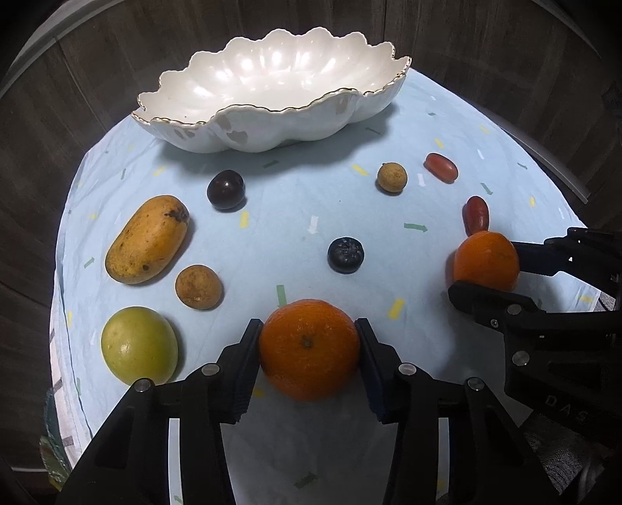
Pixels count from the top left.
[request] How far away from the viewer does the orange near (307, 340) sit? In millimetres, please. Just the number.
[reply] 88
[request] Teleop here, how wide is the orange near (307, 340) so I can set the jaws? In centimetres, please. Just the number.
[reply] 4.1
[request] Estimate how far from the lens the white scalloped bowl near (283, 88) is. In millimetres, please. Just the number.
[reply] 234
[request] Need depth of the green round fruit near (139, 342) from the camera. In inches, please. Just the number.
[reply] 3.6
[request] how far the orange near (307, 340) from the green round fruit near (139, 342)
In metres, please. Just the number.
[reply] 0.084
